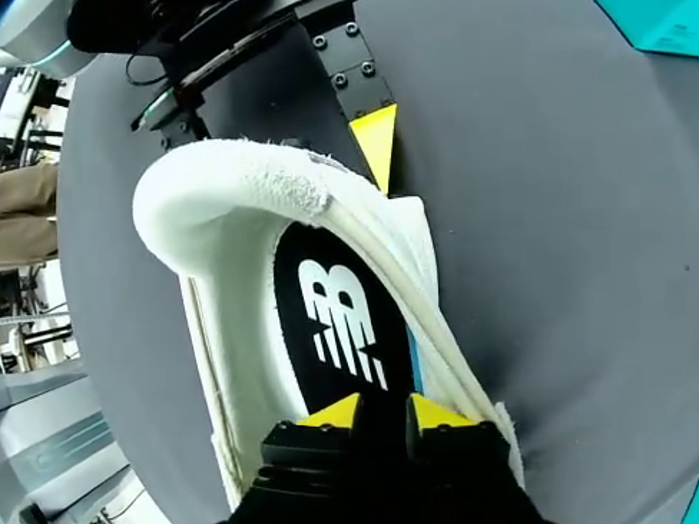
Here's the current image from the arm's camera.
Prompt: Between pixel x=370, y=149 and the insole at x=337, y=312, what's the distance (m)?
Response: I'd say 0.067 m.

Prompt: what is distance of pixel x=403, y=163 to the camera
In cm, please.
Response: Approximately 15.1 cm.

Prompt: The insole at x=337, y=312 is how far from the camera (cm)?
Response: 11.8 cm.

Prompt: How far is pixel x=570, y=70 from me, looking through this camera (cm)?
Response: Approximately 12.1 cm.

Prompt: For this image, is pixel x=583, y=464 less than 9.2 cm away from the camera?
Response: no

